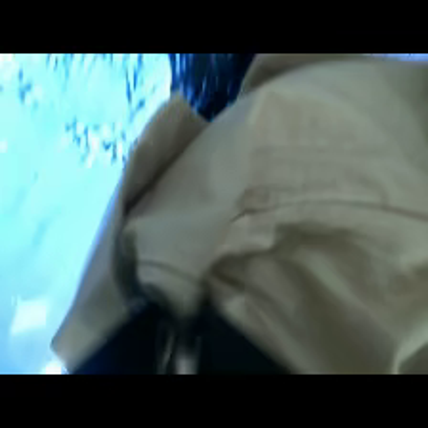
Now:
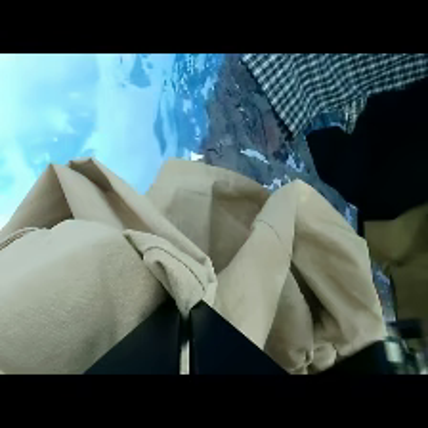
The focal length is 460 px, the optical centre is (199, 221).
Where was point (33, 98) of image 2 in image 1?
out of view
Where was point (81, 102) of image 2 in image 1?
out of view
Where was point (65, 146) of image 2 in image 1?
out of view
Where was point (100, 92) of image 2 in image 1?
out of view
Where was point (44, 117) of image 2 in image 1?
out of view
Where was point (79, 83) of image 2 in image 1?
out of view
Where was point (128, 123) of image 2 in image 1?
out of view
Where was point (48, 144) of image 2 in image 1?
out of view
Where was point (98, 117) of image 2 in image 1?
out of view
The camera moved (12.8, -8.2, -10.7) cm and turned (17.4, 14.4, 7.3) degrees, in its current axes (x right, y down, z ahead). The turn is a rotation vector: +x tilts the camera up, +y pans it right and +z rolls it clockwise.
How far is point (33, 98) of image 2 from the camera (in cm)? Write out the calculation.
In image 1: out of view, so can't triangulate
Estimated depth ≈ 36.1 cm
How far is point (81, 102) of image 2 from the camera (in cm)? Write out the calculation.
In image 1: out of view, so can't triangulate
Estimated depth ≈ 38.4 cm
